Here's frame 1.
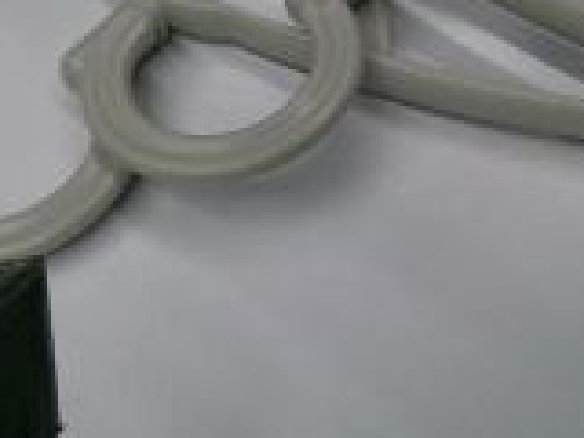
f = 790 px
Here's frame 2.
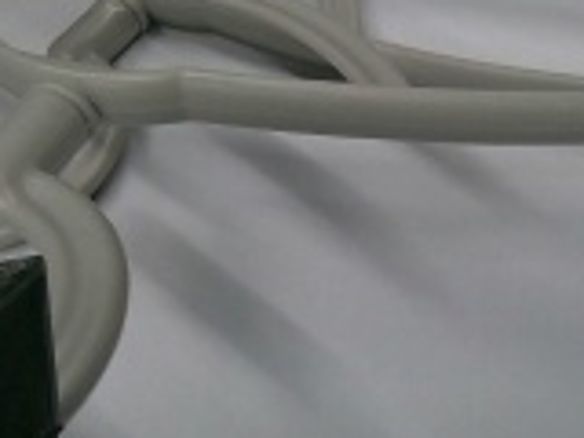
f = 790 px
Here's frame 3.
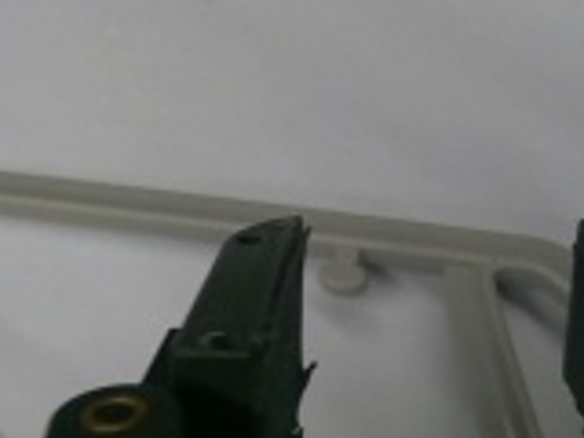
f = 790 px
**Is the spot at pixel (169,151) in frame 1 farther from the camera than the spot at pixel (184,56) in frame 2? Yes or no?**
no

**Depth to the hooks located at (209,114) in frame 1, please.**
~19.5 cm

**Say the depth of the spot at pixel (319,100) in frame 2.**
~16.0 cm

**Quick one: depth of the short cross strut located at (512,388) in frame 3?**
~16.0 cm

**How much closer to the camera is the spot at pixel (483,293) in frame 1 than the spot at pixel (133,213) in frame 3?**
2.4 cm

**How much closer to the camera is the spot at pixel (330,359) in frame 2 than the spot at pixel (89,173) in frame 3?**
3.2 cm

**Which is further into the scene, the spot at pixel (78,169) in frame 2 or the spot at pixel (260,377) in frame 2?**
the spot at pixel (78,169) in frame 2

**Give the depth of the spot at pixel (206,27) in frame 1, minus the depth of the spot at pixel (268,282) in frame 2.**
3.4 cm

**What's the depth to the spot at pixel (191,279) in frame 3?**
~17.8 cm

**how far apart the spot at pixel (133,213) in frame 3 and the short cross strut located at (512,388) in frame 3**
~9.3 cm

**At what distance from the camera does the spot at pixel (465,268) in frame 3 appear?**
~17.0 cm

